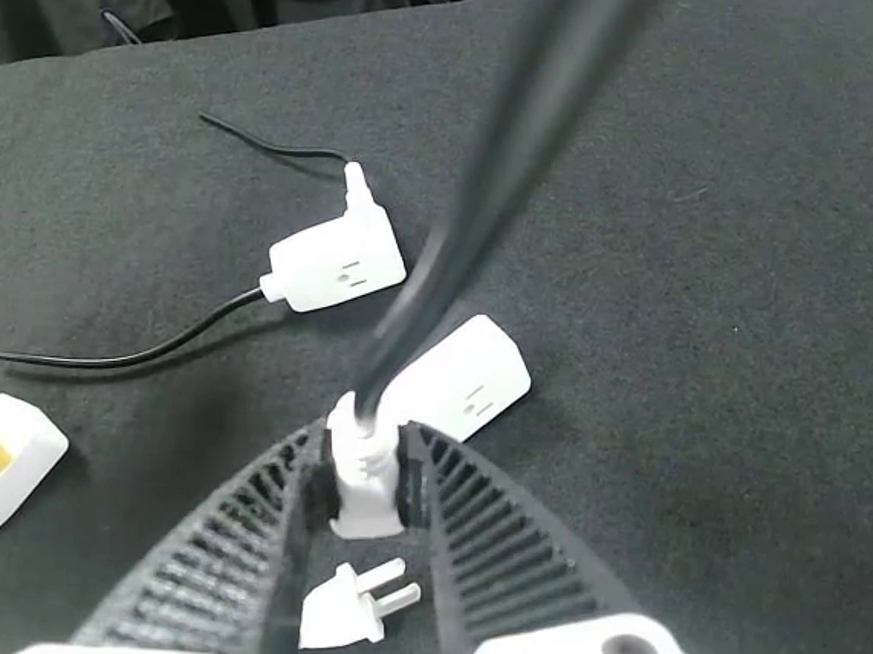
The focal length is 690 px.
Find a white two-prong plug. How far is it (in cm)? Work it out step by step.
Position in the image: (343, 615)
Edges: (355, 572), (362, 639)
Apparent size = sqrt((362 - 355)^2 + (639 - 572)^2) = 67 px
Actual size: about 1.9 cm
Depth = focal length * actual size / apparent size = 690 * 1.9 / 67 = 19.6 cm
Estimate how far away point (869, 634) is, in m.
0.176
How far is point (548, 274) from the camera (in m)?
0.257
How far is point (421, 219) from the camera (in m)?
0.285
